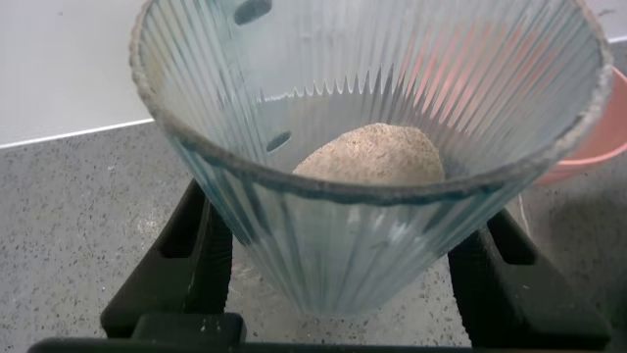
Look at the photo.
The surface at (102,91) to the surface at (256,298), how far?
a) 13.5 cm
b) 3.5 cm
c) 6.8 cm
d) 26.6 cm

d

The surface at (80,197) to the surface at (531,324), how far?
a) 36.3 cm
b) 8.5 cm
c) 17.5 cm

a

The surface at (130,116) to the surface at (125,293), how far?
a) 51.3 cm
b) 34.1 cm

b

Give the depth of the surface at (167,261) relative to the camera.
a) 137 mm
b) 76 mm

b

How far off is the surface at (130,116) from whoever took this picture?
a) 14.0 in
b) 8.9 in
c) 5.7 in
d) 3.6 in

a

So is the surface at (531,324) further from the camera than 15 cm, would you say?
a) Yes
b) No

b

